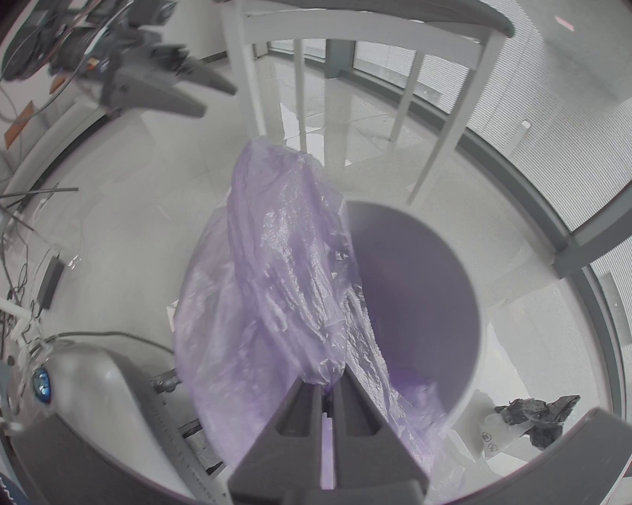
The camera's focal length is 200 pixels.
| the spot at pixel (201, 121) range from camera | 77 cm |
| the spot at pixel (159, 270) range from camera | 42 cm |
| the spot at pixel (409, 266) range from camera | 20 cm |
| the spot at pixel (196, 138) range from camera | 69 cm |
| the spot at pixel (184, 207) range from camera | 51 cm |
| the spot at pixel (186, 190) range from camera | 54 cm |
